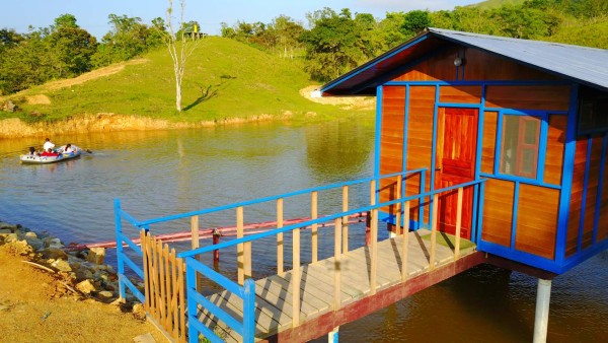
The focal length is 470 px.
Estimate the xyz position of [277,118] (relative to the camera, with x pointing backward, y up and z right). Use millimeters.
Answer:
(-56281, 6316, -3188)

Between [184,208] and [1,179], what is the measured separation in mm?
12708

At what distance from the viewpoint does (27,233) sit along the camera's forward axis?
14.7 metres

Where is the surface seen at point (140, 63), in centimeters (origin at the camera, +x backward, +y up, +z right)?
(-7031, 1601, -2427)

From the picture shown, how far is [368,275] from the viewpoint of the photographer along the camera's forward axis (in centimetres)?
872

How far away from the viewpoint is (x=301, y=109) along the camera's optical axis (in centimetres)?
5972

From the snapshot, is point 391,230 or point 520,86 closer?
point 520,86

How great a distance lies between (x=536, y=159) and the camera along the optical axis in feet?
29.5

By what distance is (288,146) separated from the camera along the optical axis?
36906mm

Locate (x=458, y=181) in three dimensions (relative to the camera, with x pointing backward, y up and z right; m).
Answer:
(-10.59, -0.21, 3.45)

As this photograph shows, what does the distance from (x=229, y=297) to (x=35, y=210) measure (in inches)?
614

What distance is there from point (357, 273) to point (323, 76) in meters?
70.5

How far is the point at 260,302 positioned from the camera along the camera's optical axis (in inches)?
299

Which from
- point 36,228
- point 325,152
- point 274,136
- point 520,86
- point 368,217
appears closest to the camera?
point 520,86

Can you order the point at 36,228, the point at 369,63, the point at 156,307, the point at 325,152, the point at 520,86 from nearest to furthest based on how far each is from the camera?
the point at 156,307
the point at 520,86
the point at 369,63
the point at 36,228
the point at 325,152

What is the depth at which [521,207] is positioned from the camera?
9266mm

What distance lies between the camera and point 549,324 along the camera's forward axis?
11242 millimetres

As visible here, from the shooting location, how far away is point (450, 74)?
412 inches

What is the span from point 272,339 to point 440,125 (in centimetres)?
637

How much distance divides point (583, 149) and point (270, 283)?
6278 mm

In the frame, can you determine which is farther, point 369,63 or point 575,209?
point 369,63

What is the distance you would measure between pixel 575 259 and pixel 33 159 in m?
29.6

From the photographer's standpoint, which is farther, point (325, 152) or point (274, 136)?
point (274, 136)
